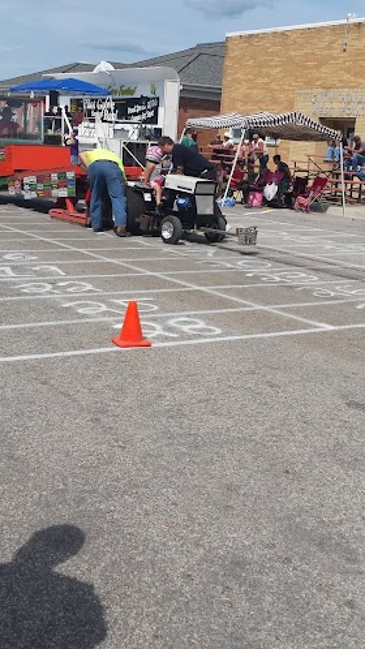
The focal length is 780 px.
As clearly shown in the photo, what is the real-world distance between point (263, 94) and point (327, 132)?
33.8 feet

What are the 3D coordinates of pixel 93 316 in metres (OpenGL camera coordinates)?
(-0.85, 0.08, -7.47)

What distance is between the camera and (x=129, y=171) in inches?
632

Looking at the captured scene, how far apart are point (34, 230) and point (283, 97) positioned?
59.4 ft

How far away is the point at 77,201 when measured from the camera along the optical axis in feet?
56.1

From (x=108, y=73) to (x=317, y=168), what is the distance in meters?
8.11

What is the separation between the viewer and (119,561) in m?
3.23

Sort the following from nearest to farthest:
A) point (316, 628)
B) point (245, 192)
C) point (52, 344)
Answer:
point (316, 628) → point (52, 344) → point (245, 192)

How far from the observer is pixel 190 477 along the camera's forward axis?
403 cm

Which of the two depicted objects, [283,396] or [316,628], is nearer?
[316,628]

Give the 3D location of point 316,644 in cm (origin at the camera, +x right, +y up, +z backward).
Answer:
(47, -113, -281)

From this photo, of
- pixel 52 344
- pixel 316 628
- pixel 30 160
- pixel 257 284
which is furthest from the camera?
pixel 30 160

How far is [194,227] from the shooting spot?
1276 centimetres

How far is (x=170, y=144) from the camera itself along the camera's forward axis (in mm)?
12208

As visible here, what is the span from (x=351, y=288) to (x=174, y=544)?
23.3ft

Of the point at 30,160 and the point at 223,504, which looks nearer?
the point at 223,504

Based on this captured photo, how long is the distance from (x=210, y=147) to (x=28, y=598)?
21648mm

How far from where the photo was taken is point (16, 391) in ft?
17.0

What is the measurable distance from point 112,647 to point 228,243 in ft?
36.4

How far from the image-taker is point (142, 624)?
2837 millimetres

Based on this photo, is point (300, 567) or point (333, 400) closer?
point (300, 567)

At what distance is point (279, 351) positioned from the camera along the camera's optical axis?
6666 millimetres

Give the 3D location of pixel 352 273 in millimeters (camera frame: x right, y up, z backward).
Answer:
(2457, 745, -11329)
